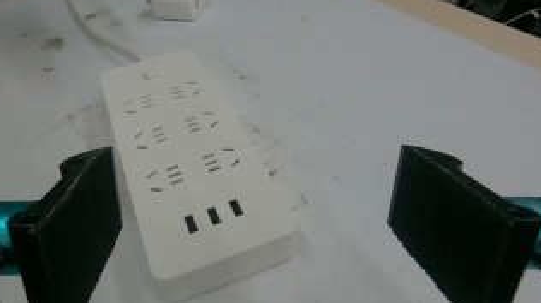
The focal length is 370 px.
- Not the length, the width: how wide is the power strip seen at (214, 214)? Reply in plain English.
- The width of the power strip seen at (214, 214) is 8.3 centimetres.
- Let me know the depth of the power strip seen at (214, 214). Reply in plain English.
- From the lens, the power strip seen at (214, 214) is about 21.7 centimetres away.
